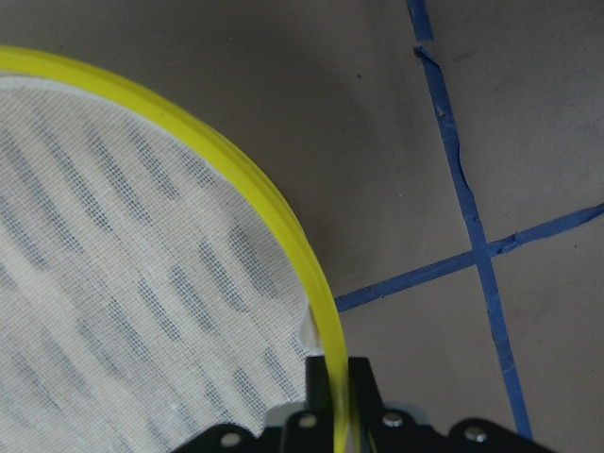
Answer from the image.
Which of these is closer to the viewer: the surface at (x=543, y=191) or the surface at (x=109, y=297)?
=> the surface at (x=109, y=297)
How far is the surface at (x=381, y=144) from the surface at (x=415, y=257)? Don't use digits.
=> seven centimetres
Could you estimate how far the surface at (x=287, y=148) is from the camera? Don't use digits.
=> twenty-five centimetres
